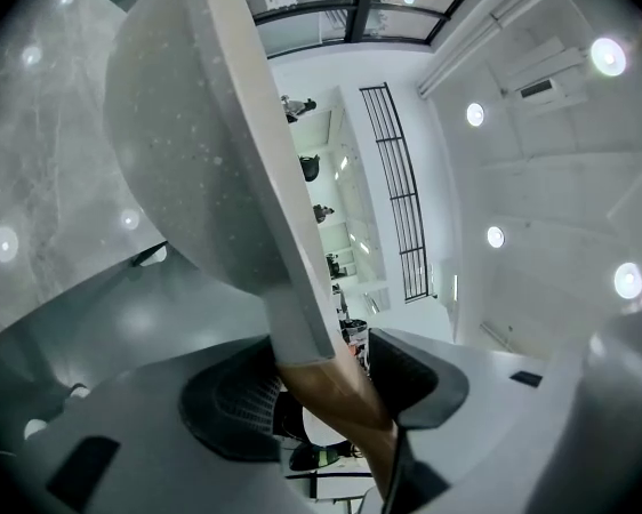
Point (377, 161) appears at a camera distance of 11.6 ft.
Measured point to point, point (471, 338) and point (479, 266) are 8.9 ft apart.
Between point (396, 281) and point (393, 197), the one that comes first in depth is point (393, 197).
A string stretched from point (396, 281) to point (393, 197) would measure 7.2 ft.
